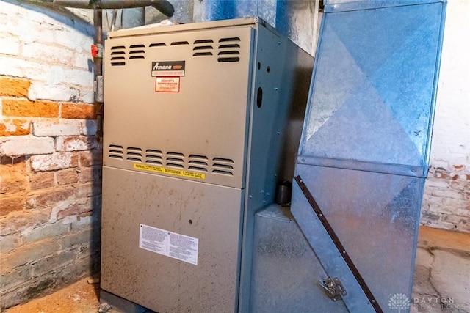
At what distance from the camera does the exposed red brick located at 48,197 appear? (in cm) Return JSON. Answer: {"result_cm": 154.7}
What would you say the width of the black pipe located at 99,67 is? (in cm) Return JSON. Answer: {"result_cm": 2.9}
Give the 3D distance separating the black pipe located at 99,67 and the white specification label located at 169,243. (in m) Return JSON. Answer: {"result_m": 0.766}
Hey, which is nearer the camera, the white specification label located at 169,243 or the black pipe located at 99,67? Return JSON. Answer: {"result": "white specification label"}
